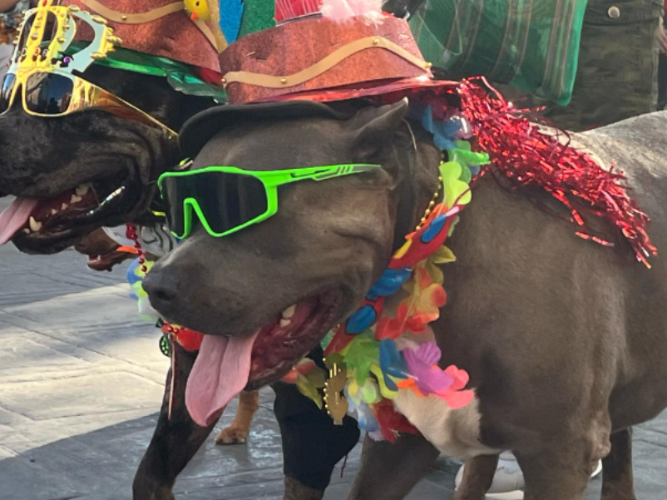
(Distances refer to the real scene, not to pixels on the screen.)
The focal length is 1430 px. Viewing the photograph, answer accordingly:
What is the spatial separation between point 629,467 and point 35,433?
2061 mm

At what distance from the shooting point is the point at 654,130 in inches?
151

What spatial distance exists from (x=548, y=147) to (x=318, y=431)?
901mm

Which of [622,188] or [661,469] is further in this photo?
[661,469]

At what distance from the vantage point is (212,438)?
17.1 ft

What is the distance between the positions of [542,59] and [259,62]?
146 cm

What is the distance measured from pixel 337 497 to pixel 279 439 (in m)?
0.65

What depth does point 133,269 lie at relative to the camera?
153 inches

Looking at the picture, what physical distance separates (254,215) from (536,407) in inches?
31.5

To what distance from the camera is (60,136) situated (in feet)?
11.2

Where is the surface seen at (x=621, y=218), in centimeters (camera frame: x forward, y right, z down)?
(332, 67, -7)

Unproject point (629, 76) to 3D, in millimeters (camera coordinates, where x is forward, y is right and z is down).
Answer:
(4753, 985, -579)

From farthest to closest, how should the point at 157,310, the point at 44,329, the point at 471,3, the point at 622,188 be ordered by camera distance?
1. the point at 44,329
2. the point at 471,3
3. the point at 622,188
4. the point at 157,310

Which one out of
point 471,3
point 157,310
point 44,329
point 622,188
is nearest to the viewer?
point 157,310

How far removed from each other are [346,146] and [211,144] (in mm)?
295

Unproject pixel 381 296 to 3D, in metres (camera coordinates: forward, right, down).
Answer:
(3.10, 0.10, 0.10)

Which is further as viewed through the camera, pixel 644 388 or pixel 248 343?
pixel 644 388

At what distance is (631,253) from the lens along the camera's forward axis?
11.0 feet

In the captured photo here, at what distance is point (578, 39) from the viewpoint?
430 cm

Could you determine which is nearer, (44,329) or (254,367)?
(254,367)

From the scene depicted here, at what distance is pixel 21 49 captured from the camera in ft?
11.6

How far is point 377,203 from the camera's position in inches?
117

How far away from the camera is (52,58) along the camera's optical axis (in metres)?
3.43
